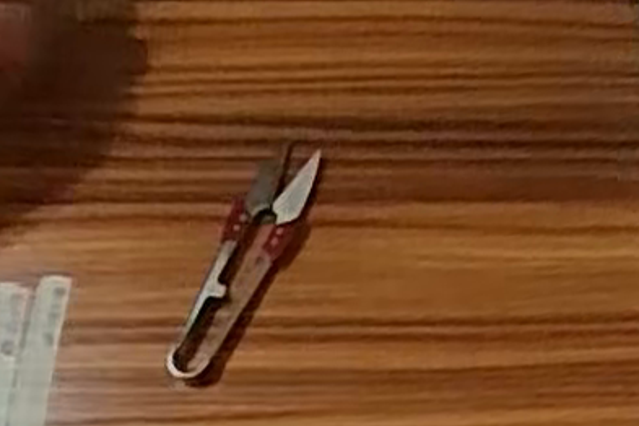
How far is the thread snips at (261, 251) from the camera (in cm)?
45.5
